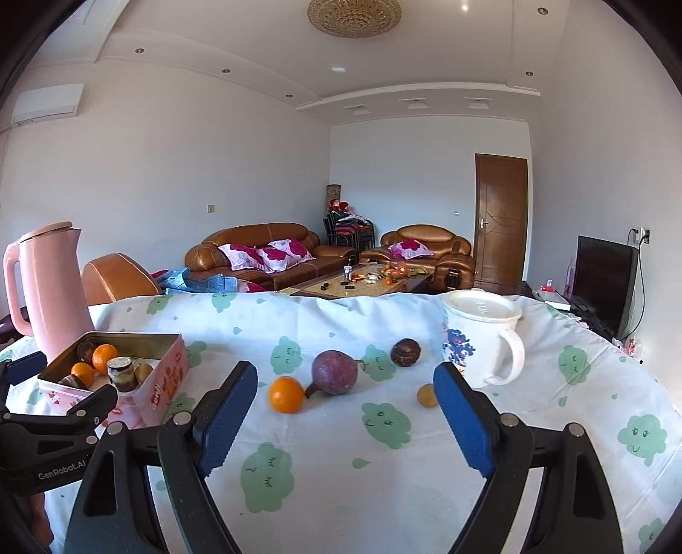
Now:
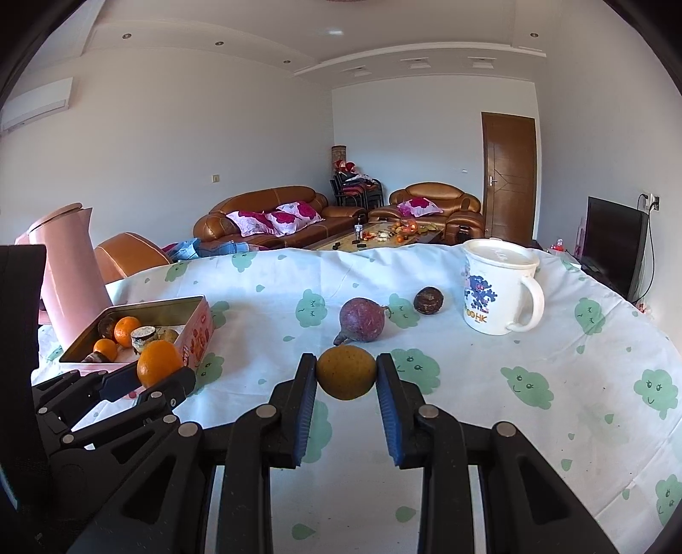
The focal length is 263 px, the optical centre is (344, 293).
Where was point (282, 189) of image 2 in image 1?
[275, 225]
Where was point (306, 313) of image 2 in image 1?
[281, 360]
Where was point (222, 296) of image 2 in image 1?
[200, 335]
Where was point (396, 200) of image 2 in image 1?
[387, 242]
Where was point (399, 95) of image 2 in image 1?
[395, 135]
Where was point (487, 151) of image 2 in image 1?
[479, 193]
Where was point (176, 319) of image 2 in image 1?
[153, 353]
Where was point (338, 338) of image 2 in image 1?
[309, 389]
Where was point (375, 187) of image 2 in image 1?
[367, 228]
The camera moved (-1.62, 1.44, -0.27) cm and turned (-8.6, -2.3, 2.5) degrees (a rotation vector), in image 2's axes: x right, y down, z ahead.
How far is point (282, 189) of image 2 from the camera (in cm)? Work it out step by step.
Same point in image 1: (275, 225)
Lens distortion: too large to triangulate
Estimated depth ≈ 317.0 cm
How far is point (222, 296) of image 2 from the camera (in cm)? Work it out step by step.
Same point in image 1: (200, 335)
Lens distortion: too large to triangulate
Estimated depth ≈ 37.6 cm
